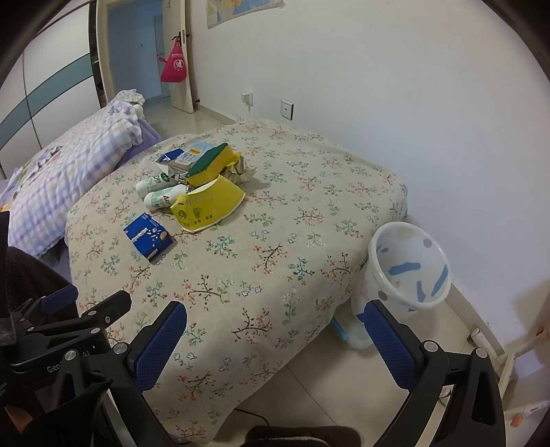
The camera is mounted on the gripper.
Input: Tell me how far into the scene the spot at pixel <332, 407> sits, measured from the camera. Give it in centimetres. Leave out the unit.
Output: 40.3
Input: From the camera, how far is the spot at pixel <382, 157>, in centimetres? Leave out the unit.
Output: 62.6
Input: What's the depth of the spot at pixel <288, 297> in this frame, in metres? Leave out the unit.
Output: 0.277
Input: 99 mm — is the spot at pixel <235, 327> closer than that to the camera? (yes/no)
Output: no
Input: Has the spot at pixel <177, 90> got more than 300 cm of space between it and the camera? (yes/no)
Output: no
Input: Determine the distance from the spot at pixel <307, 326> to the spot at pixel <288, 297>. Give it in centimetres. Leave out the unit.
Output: 8.0
